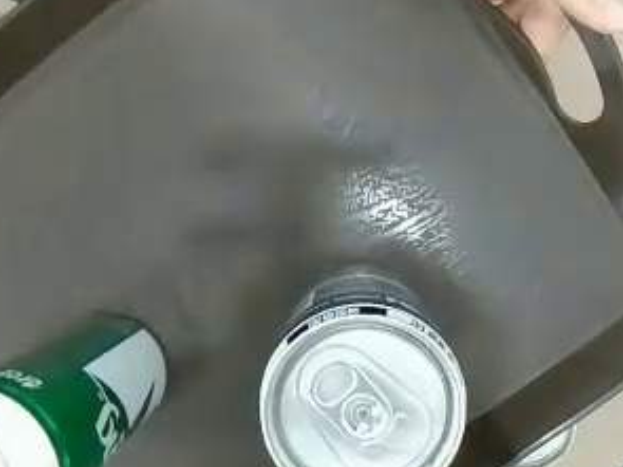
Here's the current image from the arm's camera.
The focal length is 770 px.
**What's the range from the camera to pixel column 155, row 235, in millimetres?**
Estimated at 347 millimetres.

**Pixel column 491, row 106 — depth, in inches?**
Close to 13.2 inches.

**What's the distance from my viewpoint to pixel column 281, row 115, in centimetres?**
Close to 34.1 centimetres.

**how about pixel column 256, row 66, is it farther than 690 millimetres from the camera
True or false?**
False.

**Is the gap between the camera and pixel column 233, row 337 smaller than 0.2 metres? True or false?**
False.

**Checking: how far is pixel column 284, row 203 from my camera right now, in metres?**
It's about 0.343 metres away.

